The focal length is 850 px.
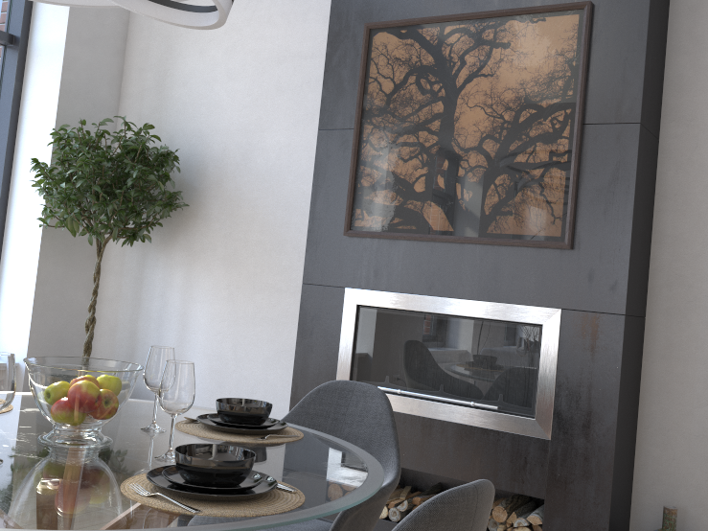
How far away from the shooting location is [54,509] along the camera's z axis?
146 cm

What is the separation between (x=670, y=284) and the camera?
3434 mm

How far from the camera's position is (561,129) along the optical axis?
3372 mm

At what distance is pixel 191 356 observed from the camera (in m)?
4.76

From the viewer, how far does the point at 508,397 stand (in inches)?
135

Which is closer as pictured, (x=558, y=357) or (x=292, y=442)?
(x=292, y=442)

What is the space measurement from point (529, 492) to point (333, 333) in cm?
111

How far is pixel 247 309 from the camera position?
4.57m

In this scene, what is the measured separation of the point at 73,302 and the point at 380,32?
2.51 meters

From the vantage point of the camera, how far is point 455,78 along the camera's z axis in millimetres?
3640

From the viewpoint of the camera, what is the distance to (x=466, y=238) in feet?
11.6

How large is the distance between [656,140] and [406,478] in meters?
1.88

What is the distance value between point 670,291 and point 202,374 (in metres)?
2.51

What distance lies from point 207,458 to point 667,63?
2666 mm

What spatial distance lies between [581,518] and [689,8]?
2093 mm

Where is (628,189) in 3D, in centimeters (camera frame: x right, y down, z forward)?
(105, -29, 323)

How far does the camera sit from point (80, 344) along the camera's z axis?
5125mm

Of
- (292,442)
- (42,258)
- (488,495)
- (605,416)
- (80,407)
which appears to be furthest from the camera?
(42,258)

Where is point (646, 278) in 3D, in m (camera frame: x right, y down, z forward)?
(1.18, 0.05, 3.45)

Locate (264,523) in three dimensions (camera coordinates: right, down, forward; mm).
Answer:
(-156, 451, 1502)

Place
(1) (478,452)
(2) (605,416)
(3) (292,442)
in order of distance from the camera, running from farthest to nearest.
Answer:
(1) (478,452), (2) (605,416), (3) (292,442)

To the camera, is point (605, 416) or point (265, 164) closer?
point (605, 416)

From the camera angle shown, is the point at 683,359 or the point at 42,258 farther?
the point at 42,258
